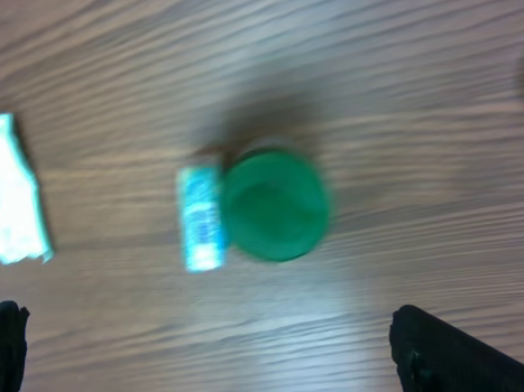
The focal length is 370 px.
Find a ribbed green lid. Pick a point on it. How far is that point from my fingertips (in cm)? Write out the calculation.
Where the fingertips would meet: at (217, 322), depth ≈ 9.5 cm
Ribbed green lid: at (274, 196), depth ≈ 20.4 cm
Forward = object depth − fingertip depth = 20.4 − 9.5 = 10.9 cm
Right of the fingertips ≈ 3.2 cm
Down from the fingertips ≈ -3.0 cm
Total distance = √(forward² + right² + down²) = √(10.9² + 3.2² + (-3.0)²) = 11.7 cm
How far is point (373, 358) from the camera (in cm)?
31.2
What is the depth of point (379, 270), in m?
0.291
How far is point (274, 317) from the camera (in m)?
0.317
